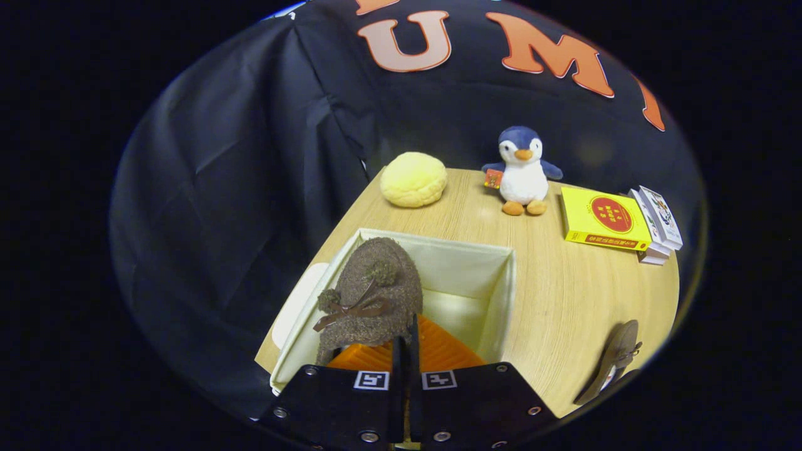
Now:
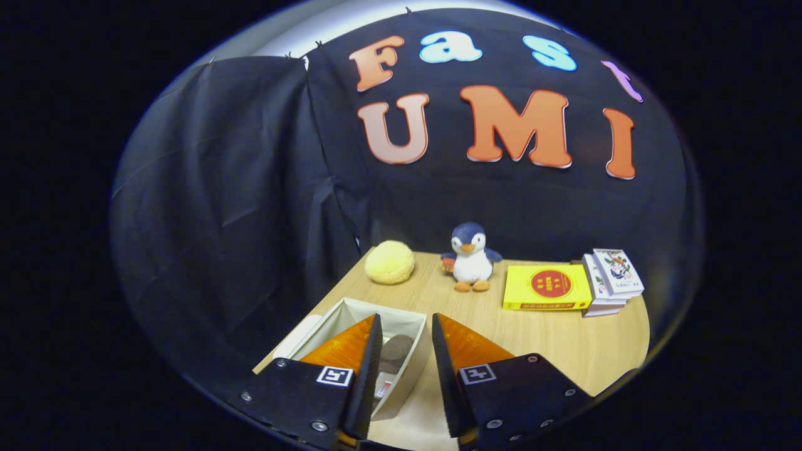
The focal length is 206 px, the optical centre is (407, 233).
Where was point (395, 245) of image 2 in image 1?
[418, 155]
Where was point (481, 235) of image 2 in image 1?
[538, 142]
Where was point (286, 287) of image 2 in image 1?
[284, 232]
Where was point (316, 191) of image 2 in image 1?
[310, 114]
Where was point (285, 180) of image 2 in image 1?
[271, 107]
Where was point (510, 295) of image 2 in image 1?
[574, 223]
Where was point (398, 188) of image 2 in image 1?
[414, 98]
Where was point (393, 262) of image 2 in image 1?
[422, 175]
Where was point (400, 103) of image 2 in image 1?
[412, 17]
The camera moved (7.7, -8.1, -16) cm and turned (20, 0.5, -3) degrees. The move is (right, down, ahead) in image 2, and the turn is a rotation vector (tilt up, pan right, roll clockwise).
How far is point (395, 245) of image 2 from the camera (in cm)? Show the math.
Match in image 1: (418, 155)
Lens distortion: too large to triangulate
Depth by eye ≈ 68.6 cm
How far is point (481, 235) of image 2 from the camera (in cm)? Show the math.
Match in image 1: (538, 142)
Lens distortion: too large to triangulate
Depth by eye ≈ 54.9 cm
